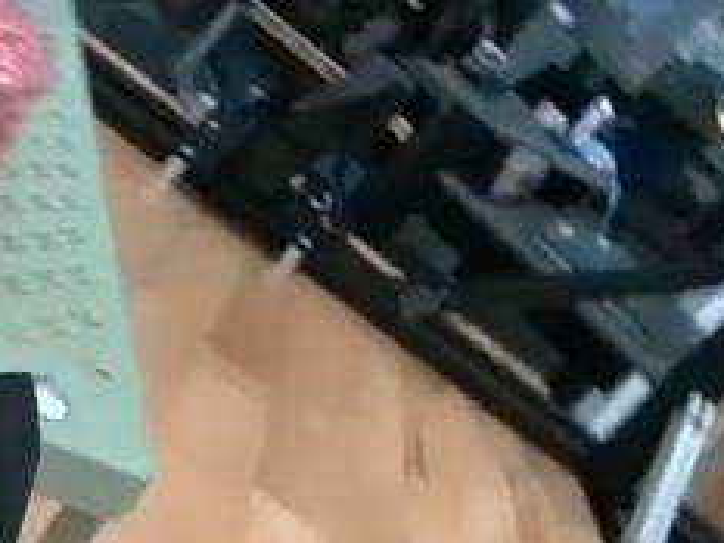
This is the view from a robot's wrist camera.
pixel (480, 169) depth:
1208 mm
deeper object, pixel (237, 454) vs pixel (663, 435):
pixel (663, 435)
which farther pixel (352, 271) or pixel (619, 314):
pixel (619, 314)
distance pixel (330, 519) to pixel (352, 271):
323 mm
